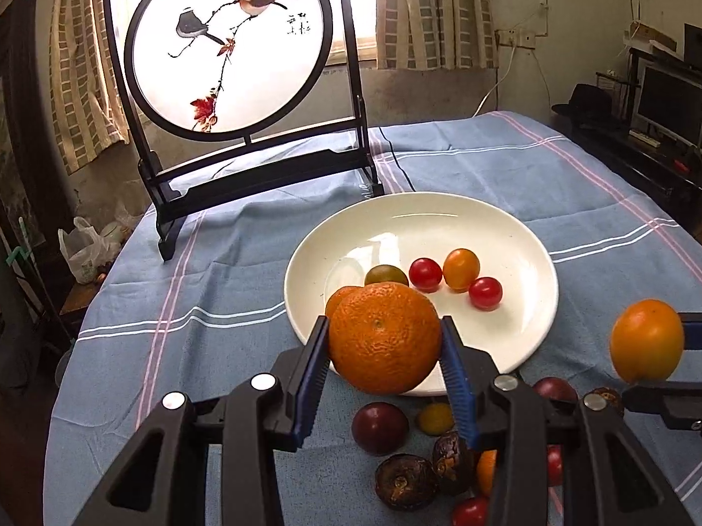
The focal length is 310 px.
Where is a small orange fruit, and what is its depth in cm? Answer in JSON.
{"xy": [383, 327], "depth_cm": 10.2}
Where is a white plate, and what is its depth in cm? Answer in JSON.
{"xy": [397, 228], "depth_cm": 36.4}
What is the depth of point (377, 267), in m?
0.27
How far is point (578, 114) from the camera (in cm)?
99.5
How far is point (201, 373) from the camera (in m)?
0.23
